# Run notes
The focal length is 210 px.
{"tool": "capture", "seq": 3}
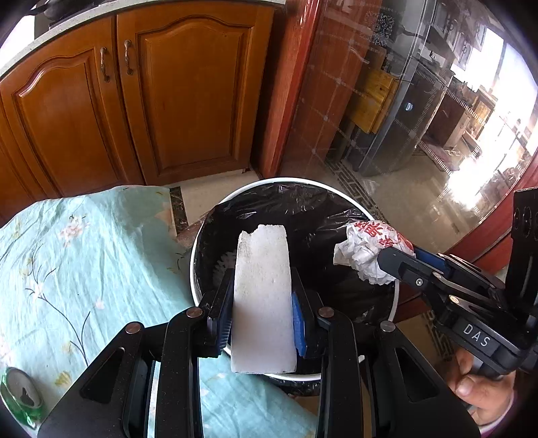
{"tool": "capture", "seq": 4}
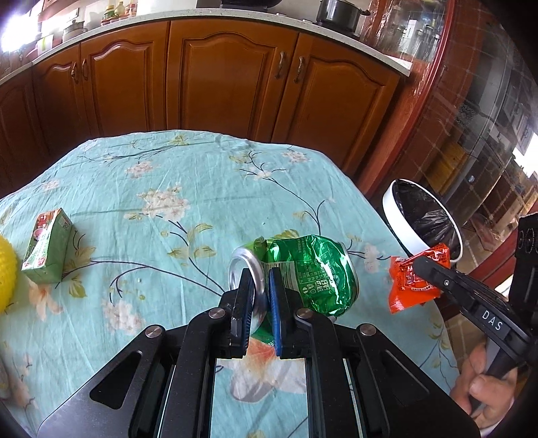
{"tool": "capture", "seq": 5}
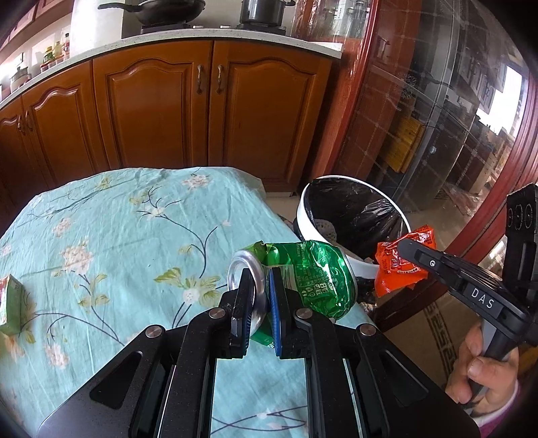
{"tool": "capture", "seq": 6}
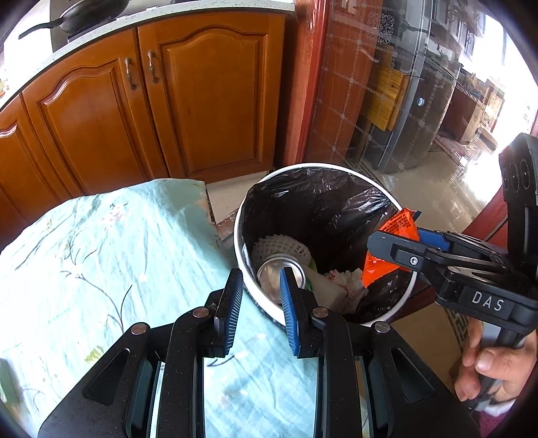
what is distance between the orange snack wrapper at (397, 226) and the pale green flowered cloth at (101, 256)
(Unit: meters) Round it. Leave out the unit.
0.32

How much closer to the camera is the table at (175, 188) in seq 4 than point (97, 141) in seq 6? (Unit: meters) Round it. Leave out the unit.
0.25

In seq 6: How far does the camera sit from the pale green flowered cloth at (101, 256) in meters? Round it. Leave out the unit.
0.20

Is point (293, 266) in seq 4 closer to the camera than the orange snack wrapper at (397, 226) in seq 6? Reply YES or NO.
YES

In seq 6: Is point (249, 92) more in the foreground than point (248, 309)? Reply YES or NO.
NO

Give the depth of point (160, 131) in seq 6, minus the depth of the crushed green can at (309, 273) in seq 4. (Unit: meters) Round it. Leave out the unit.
0.48

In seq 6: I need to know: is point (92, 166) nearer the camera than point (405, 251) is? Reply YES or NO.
NO

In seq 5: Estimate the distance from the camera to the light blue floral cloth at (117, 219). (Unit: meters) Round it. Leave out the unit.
0.27

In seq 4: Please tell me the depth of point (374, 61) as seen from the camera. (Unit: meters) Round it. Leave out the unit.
0.52

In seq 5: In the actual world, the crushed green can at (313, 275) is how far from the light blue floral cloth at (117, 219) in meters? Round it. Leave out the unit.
0.29

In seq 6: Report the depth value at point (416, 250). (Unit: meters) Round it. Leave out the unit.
0.10

